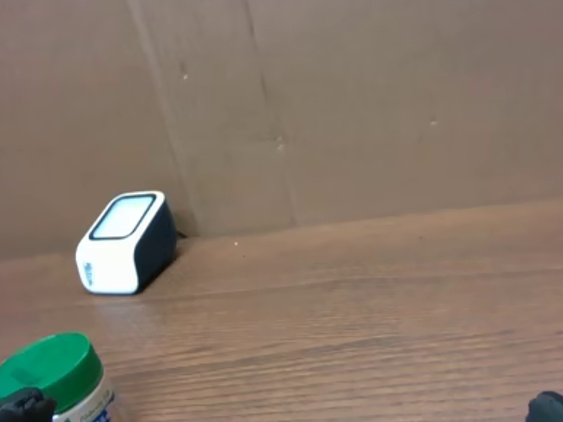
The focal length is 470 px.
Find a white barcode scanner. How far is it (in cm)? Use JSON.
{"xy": [124, 251], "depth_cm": 55.2}
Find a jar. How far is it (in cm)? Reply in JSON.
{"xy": [57, 365], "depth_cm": 31.3}
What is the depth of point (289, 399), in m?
0.362
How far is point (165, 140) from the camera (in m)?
0.647
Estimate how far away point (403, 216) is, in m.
0.615
